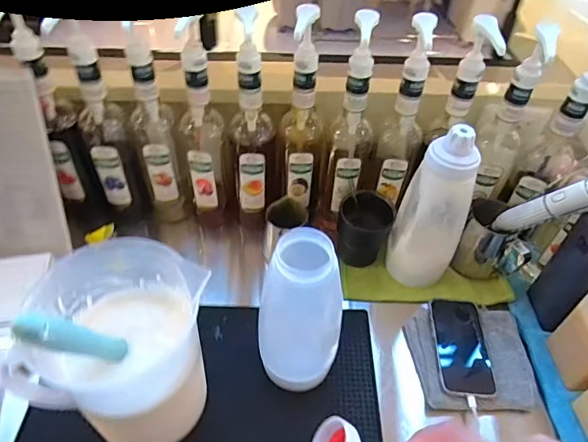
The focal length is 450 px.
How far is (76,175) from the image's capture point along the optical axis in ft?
2.379

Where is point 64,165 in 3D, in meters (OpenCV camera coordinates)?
(-0.360, -0.088, 0.709)

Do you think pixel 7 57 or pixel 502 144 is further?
pixel 502 144

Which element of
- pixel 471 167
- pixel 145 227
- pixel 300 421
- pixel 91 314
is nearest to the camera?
pixel 91 314

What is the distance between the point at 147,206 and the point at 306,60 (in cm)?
39.1

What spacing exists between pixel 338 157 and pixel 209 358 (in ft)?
1.161

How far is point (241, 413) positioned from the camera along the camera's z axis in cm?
63.9

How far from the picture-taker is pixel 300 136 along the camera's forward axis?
686 millimetres

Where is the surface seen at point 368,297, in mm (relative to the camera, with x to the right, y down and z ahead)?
(116, 119, 701)

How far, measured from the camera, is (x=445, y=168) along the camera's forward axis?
56.8 centimetres

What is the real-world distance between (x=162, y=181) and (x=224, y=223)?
0.444 feet

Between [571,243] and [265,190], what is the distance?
45.6cm

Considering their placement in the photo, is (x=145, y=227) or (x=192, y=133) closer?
(x=192, y=133)

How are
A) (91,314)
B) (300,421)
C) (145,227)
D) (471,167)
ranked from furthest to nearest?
1. (145,227)
2. (300,421)
3. (471,167)
4. (91,314)

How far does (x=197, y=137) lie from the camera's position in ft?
2.235

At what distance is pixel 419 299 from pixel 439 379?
0.454 ft

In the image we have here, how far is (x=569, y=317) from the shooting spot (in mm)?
611

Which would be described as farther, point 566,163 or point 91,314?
point 566,163

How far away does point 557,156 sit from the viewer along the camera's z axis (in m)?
0.661

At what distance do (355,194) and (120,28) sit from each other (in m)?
0.405

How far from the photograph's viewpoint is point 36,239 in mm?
704

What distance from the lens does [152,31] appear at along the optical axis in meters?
0.595

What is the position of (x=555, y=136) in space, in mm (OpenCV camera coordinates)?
(374, -121, 641)
